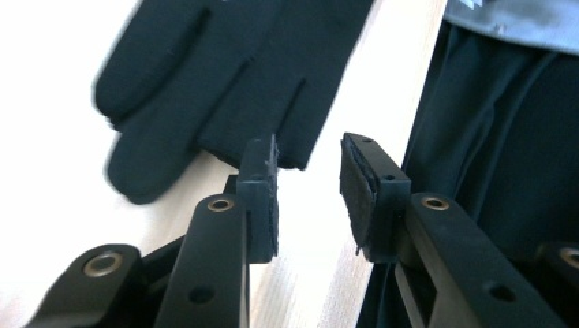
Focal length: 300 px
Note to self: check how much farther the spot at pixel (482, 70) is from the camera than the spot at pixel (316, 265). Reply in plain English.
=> 2.6 inches.
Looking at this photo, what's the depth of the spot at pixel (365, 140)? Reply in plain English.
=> It's 4.2 inches away.
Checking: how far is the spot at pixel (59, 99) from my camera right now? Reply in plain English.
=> It's about 5.4 inches away.
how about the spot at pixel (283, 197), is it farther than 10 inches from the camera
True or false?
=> False
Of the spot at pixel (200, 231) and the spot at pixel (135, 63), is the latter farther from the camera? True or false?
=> True
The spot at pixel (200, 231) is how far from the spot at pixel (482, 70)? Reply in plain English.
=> About 9.7 inches.
